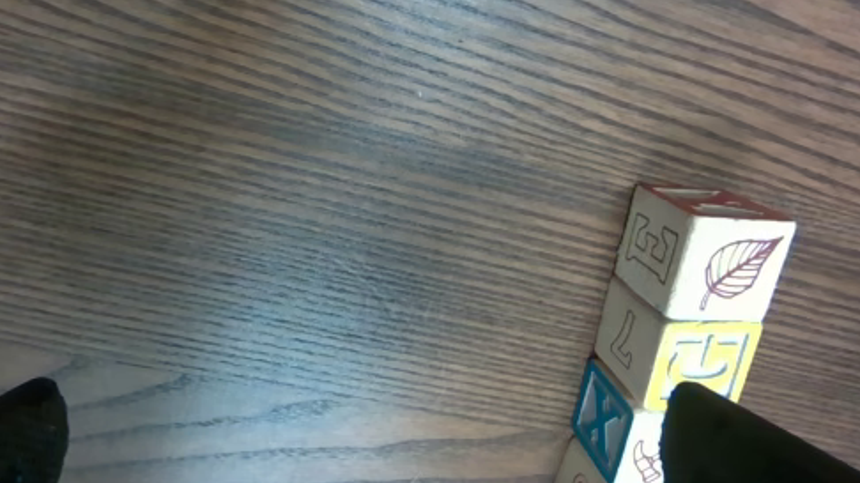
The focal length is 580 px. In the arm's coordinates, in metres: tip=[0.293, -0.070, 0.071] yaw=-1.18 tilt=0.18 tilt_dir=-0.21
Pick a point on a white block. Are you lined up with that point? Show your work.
White block: pixel (705, 241)
Where the gripper would land: (325, 239)
Error right in the image: about 0.099 m
Error up in the image: about 0.008 m
Image right, in the arm's axes = (cos(yaw), sin(yaw)) = (cos(-1.18), sin(-1.18)) = (0.381, -0.925)
Image up, in the arm's axes = (-sin(yaw), cos(yaw)) = (0.925, 0.381)
Move = error right * image right + error up * image up = 0.099 * (0.381, -0.925) + 0.008 * (0.925, 0.381) = (0.045, -0.089) m
New position = tip + move = (0.293, -0.070) + (0.045, -0.089) = (0.338, -0.159) m
Length of the move = sqrt(0.045^2 + (-0.089)^2) = 0.100 m
Lined up (within 0.02 m)? 0.100 >= 0.02, so no
